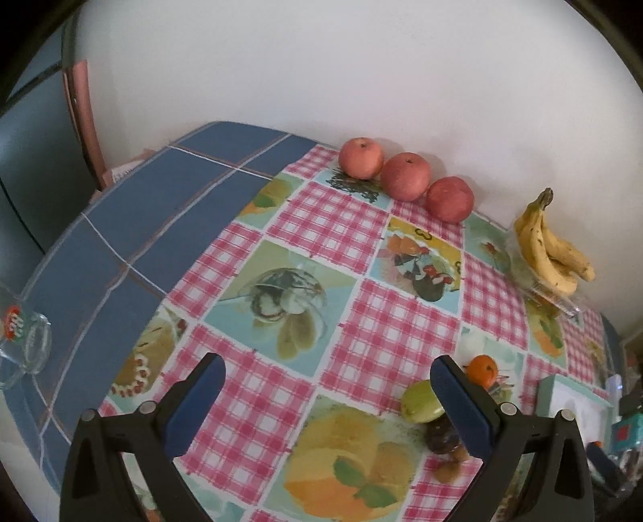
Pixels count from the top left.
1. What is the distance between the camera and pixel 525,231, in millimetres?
About 263 millimetres.
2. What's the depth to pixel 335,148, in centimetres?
About 42 centimetres.
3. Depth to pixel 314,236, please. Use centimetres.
About 28 centimetres.
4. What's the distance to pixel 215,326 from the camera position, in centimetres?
About 21 centimetres.
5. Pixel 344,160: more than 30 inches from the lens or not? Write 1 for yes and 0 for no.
0
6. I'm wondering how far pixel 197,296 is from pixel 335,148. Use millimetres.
About 362 millimetres.
